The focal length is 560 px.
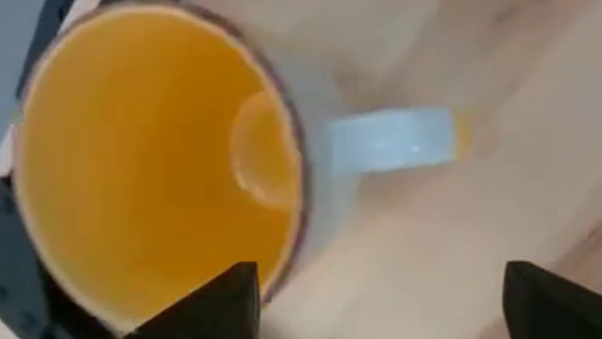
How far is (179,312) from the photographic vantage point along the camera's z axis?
0.08 metres

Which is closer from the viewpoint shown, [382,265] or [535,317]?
[535,317]

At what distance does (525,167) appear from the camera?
0.692ft

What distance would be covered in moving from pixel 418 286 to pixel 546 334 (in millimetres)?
144

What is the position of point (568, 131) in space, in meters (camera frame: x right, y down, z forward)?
(0.102, -0.014, 0.206)

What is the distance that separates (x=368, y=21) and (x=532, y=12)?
64mm

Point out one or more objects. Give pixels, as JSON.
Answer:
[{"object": "orange mug", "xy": [159, 150]}]

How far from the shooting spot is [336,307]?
239 mm

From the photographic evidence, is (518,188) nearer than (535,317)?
No

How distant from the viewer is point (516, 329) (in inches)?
3.83

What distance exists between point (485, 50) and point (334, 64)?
0.06m

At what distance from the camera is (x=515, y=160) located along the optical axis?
212mm

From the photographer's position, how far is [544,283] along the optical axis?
3.59 inches

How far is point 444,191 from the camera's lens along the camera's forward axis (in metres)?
0.22

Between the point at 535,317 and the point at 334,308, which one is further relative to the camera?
the point at 334,308

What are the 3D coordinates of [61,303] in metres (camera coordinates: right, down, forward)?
(-0.114, 0.064, 0.268)

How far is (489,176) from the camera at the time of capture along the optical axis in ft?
0.71

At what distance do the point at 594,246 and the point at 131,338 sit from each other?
18.7cm
